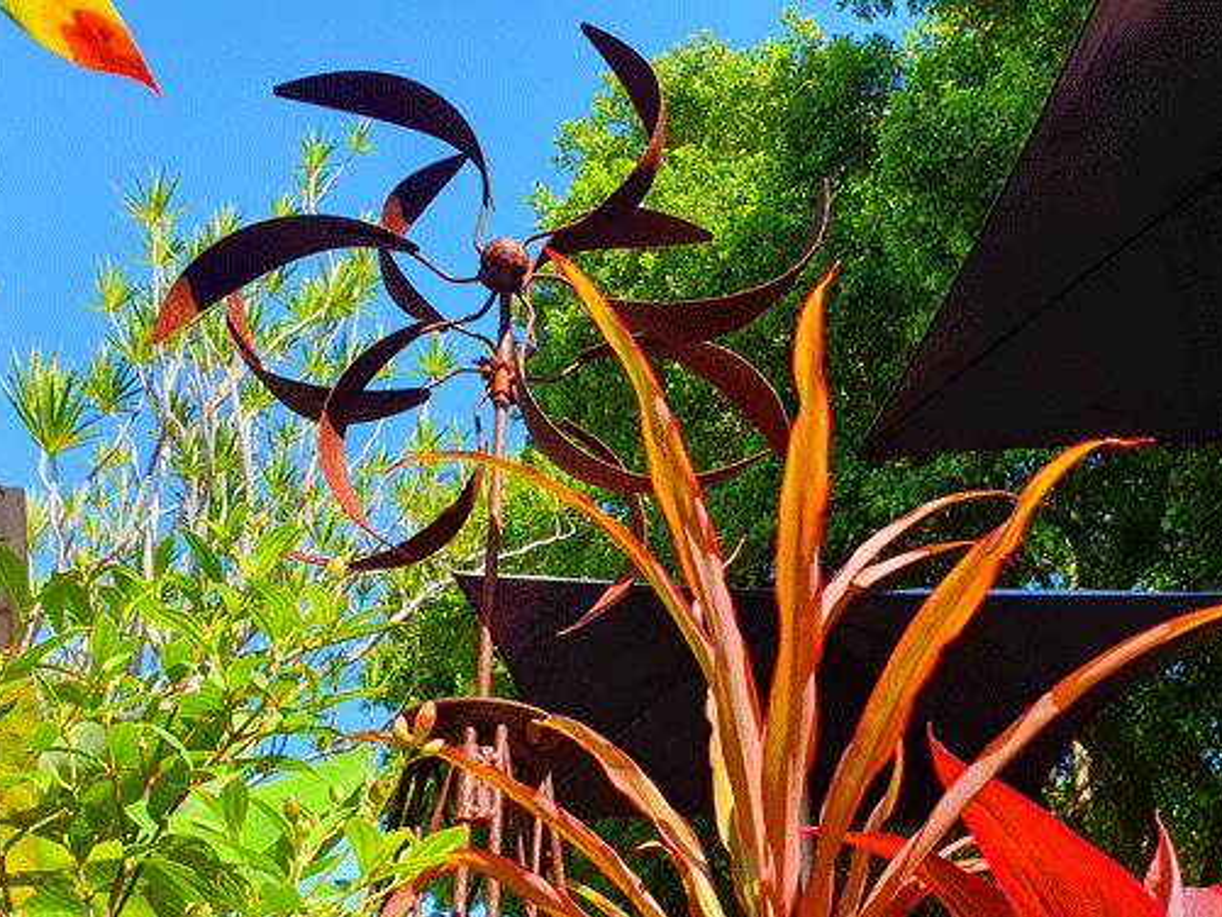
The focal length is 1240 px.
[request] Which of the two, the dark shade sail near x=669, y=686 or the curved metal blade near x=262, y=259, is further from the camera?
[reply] My answer is the dark shade sail.
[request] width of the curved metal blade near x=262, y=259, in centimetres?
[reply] Close to 7.5 cm.
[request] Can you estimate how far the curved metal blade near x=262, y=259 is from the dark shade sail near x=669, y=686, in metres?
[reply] I get 2.268 m.
